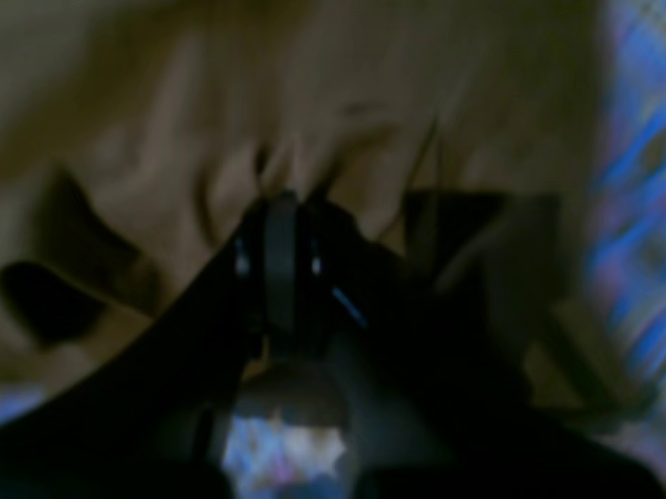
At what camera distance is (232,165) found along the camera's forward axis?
0.124 m

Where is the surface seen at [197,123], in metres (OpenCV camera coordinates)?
(-0.046, -0.043, 0.124)

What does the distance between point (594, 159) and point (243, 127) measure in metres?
0.118

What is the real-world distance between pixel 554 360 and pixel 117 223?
16.0 centimetres

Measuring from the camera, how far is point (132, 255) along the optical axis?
12.9cm

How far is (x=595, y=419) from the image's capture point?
0.465 feet

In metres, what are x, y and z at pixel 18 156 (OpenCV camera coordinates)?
(-0.111, -0.033, 0.121)

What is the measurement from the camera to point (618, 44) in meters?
0.137

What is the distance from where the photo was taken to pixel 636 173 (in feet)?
0.470

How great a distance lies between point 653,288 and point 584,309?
1.22 inches

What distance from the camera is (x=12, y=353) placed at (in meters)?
0.127

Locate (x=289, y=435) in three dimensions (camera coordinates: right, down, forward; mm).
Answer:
(-17, 71, 144)

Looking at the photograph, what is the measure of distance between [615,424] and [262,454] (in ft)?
0.417

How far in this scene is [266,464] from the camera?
0.488 ft

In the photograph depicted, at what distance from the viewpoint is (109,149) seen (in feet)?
0.409

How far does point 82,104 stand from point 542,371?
0.604ft

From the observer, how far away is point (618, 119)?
0.141m

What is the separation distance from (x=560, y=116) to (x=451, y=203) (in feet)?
0.145
